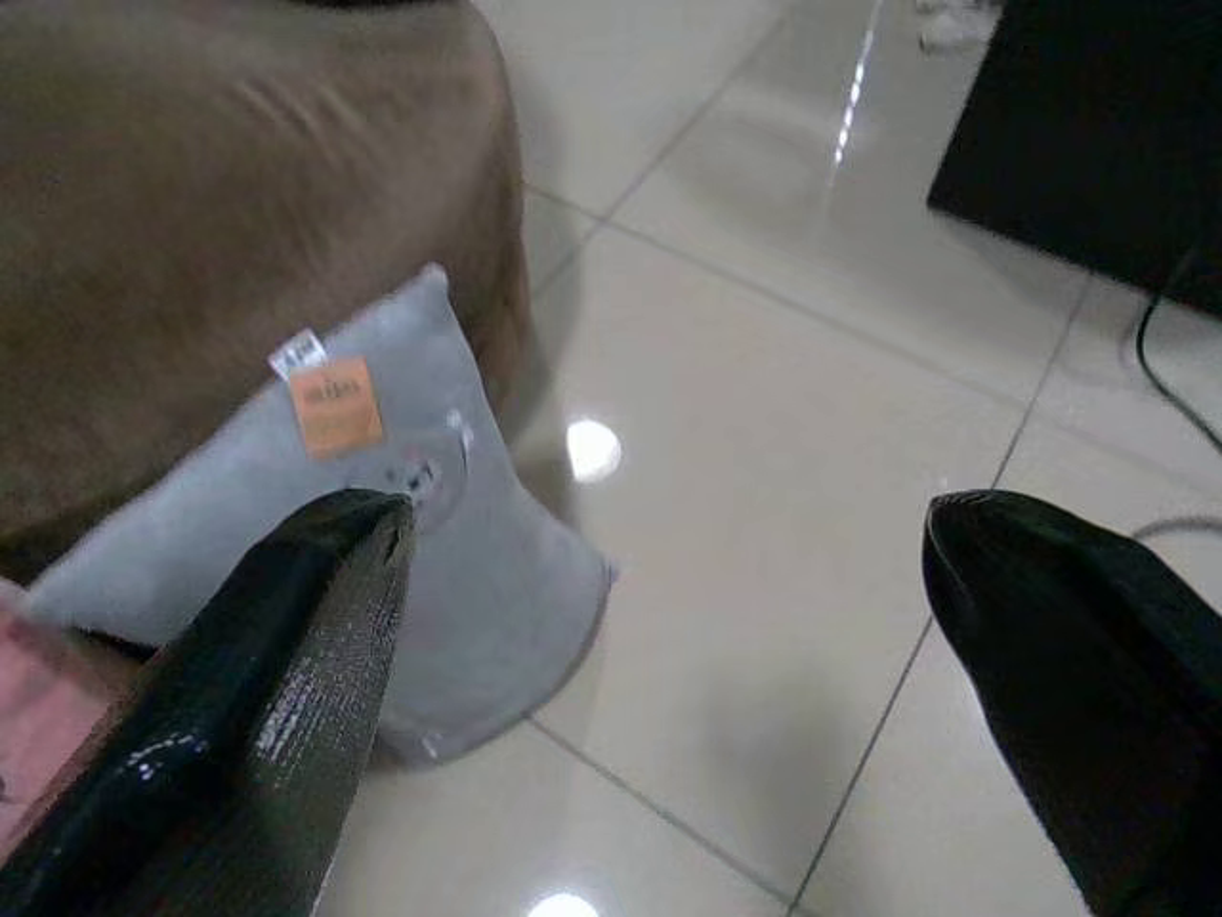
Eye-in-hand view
Input: For the orange tag to reach the pillow @ <506, 593>, which vertical direction in the image does it need to move?
Output: down
Input: If the fingers spread to 2 centimeters, is the orange tag narrow enough for them? Yes or no?
Output: no
